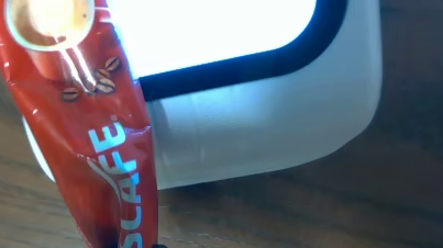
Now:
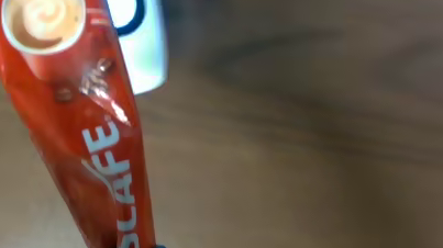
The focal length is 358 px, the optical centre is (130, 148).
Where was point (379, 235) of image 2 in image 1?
out of view
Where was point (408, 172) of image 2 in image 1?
out of view
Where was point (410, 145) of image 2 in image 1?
out of view
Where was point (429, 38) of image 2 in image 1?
out of view
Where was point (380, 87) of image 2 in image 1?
out of view
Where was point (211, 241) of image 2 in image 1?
out of view
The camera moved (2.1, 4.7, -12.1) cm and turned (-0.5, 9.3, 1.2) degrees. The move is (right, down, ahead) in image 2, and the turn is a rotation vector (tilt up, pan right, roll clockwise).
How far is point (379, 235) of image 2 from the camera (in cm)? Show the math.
In image 1: out of view, so can't triangulate
Depth: about 26.4 cm
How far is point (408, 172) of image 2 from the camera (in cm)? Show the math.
In image 1: out of view, so can't triangulate
Depth: about 26.7 cm
